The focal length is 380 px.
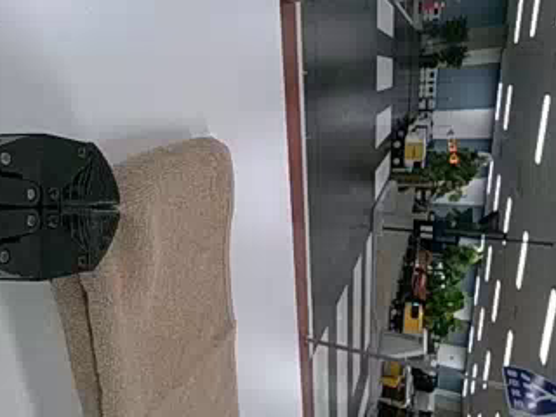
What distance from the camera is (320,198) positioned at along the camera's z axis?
378.8cm

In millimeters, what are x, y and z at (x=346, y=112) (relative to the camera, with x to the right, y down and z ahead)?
(802, -1146, 4551)

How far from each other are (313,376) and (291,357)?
357.5cm

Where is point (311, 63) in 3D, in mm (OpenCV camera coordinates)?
(286, -1257, 3285)

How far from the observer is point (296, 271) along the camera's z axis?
324.0 centimetres

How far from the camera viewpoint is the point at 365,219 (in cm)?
618.5

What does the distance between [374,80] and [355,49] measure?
1.42m

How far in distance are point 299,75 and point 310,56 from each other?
0.33 meters

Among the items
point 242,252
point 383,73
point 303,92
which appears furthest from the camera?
point 383,73

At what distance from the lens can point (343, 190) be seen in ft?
15.18

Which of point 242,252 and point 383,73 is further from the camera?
point 383,73

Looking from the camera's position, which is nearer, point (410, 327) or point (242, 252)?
point (242, 252)

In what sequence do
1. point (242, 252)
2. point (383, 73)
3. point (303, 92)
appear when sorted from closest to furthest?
point (242, 252) → point (303, 92) → point (383, 73)

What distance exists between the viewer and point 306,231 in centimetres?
343.7

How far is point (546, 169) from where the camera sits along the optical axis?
23.213 feet

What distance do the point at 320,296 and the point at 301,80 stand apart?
7.060 ft

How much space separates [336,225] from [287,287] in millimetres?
3898

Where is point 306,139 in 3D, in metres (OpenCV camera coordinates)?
(0.240, -0.596, 3.303)

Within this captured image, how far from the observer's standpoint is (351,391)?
5.79m

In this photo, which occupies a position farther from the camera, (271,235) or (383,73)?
(383,73)

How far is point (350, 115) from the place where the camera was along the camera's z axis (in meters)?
4.75

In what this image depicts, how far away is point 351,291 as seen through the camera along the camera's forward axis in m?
5.37

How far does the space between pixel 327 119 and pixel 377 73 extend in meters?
3.03
